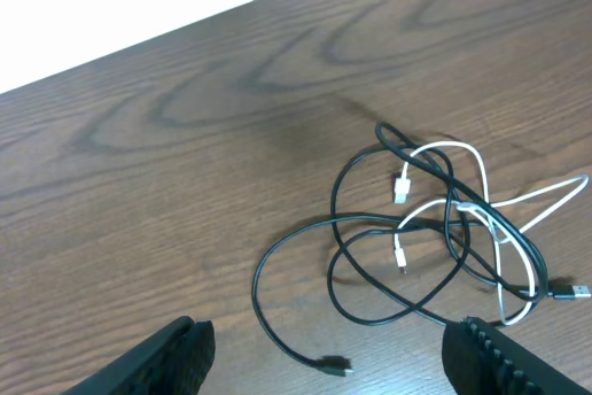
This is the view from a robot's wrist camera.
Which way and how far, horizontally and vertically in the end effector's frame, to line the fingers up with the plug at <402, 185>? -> 7.4 cm to the right, 7.6 cm down
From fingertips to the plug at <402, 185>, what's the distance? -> 30.0 cm
